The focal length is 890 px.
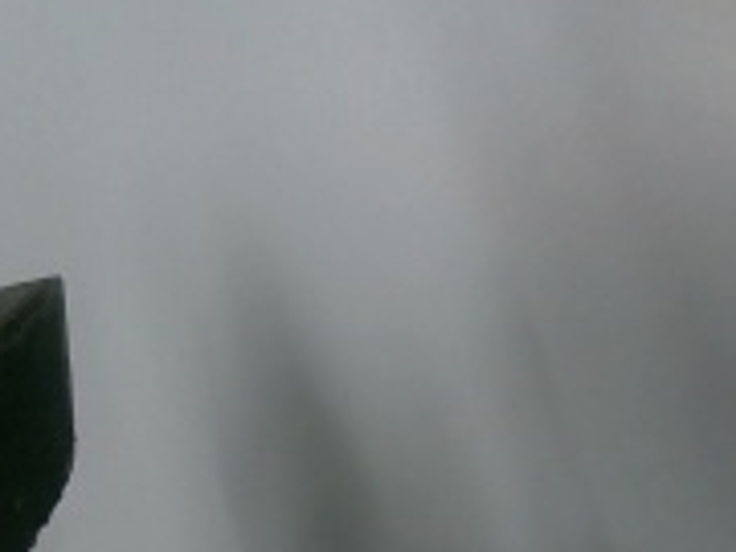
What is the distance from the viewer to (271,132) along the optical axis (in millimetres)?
155

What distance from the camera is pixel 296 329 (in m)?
0.148

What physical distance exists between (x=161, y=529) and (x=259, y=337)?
35mm

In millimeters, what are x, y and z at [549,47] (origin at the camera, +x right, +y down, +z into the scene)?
(31, -40, 156)

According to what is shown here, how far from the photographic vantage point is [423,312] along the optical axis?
0.148 meters

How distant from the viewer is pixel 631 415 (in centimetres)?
14.3

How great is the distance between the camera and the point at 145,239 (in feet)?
0.501

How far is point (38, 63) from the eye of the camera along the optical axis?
6.31 inches

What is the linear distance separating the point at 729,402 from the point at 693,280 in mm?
20

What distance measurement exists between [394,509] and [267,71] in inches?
3.08

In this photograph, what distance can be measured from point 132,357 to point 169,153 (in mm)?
36

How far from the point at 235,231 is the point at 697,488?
0.086 metres

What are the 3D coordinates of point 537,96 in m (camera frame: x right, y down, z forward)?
(0.029, -0.031, 0.154)

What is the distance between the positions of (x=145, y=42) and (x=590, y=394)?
3.90 inches

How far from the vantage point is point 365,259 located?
150 mm

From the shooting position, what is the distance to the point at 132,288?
15.1 centimetres

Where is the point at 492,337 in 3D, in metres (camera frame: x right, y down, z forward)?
(0.020, 0.010, 0.146)

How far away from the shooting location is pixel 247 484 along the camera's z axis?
0.144m
